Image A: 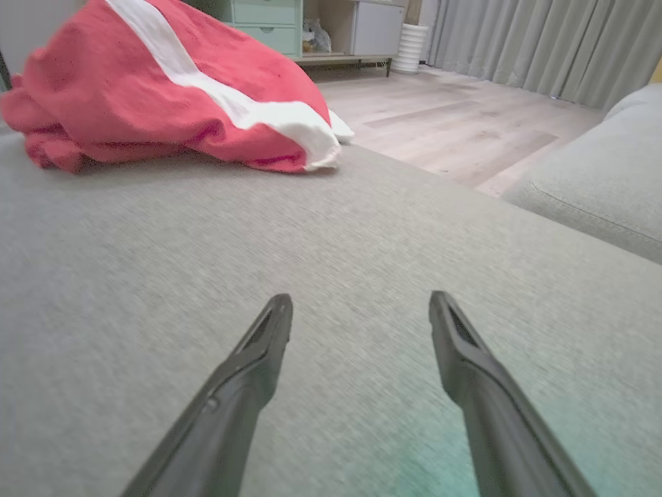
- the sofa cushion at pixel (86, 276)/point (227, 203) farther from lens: point (227, 203)
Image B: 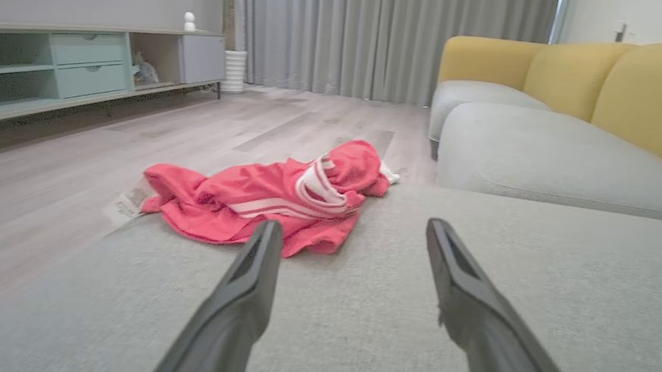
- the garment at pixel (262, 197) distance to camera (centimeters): 37.6
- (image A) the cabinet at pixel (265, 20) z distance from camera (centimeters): 194.5
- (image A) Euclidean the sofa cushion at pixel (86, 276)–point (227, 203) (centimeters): 9.1
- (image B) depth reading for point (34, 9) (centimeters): 191.0
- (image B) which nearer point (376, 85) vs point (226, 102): point (226, 102)
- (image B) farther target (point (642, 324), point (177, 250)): point (177, 250)
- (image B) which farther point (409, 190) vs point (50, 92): point (50, 92)
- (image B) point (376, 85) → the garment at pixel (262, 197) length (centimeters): 350.4
